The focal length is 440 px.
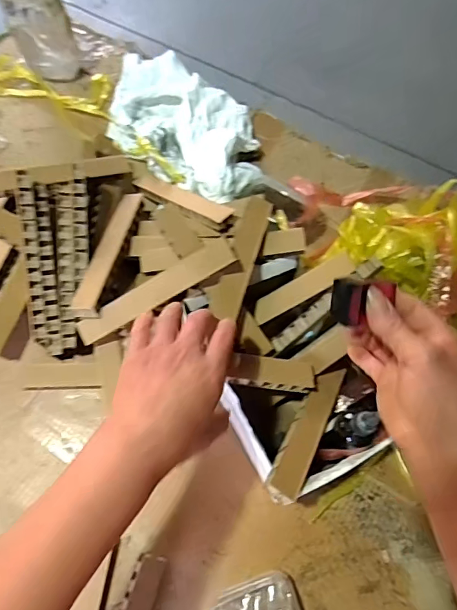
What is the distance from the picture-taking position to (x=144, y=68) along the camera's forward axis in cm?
75.1

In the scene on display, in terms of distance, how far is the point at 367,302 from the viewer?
1.128 feet

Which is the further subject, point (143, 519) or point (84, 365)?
point (84, 365)

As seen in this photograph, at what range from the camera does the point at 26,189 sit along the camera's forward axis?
0.51 m

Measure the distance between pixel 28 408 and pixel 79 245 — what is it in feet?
0.66

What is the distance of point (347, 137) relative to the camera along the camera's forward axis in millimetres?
1556

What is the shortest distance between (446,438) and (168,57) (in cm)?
69.5

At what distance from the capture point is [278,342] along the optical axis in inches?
19.92

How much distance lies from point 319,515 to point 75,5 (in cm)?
206.7

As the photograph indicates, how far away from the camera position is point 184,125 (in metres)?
0.65

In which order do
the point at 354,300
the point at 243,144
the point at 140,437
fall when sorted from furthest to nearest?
the point at 243,144 → the point at 354,300 → the point at 140,437

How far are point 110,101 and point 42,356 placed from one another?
0.43 metres

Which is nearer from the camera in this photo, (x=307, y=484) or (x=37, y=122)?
(x=307, y=484)

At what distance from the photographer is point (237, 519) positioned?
0.48 meters

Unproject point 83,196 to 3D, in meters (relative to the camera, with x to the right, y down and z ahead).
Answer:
(-0.177, -0.132, 0.541)

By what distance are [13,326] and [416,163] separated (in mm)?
1384

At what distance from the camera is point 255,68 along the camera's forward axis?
1.97 metres

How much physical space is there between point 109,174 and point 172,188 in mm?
87

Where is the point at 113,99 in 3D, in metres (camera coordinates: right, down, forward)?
(-0.187, -0.336, 0.724)

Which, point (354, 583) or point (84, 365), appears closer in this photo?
point (354, 583)

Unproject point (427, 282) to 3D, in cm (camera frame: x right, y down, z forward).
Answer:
(22.8, -2.6, 50.8)

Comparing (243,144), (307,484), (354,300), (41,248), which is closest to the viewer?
(354,300)

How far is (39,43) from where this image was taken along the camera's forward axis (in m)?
0.68
